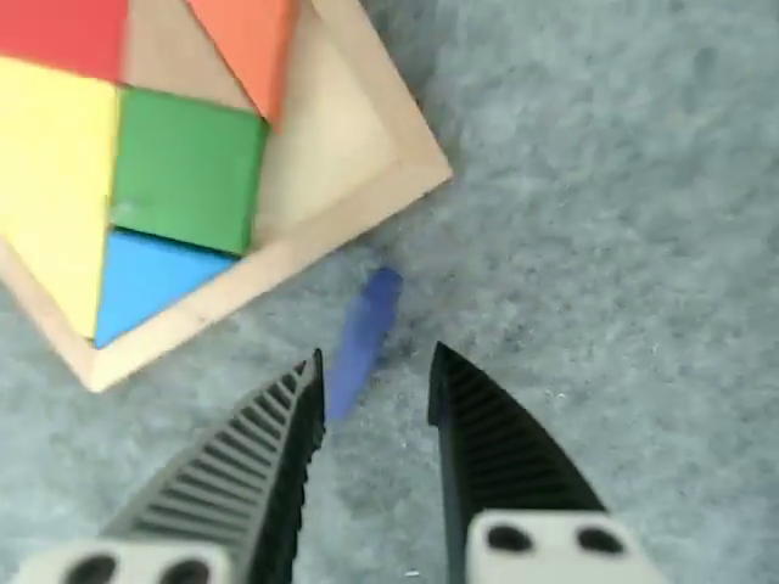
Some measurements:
Input: Taking x to grow rightward, would the offset dx = x_object - x_centre for the green square be negative or positive?
Output: Negative
Input: Relative to the green square, is steering to the right a move away from or toward it?
Output: Away from
